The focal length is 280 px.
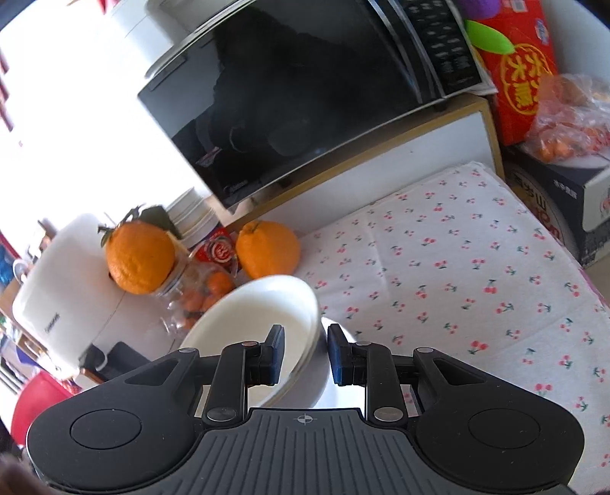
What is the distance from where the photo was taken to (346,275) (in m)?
0.369

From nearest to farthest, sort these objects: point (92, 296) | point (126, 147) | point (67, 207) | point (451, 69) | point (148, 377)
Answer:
point (148, 377) < point (451, 69) < point (92, 296) < point (126, 147) < point (67, 207)

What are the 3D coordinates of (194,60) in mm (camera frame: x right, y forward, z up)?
(-149, 287, 271)

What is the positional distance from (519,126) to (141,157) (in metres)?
0.772

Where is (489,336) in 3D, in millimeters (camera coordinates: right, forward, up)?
(162, 209, -64)

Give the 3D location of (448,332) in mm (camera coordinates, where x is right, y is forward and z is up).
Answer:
(133, 237, -64)

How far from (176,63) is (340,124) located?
246mm

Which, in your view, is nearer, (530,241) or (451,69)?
(530,241)

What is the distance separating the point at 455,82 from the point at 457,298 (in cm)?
29.2

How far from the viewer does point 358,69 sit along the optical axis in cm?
30.9

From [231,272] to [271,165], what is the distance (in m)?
0.193

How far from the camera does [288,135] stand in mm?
365

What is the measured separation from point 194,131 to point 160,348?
1.110 ft

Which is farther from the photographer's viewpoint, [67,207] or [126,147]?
[67,207]

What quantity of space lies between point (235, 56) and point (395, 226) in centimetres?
32.2

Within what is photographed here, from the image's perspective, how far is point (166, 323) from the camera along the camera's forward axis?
371mm

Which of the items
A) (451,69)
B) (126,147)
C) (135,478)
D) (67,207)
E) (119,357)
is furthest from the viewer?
(67,207)

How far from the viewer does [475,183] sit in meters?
0.342

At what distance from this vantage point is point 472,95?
0.364 metres

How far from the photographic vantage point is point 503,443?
4.0 centimetres

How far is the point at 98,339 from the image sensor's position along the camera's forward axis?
338 millimetres

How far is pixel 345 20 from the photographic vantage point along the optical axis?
0.872ft

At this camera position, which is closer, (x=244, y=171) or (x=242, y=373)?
(x=242, y=373)
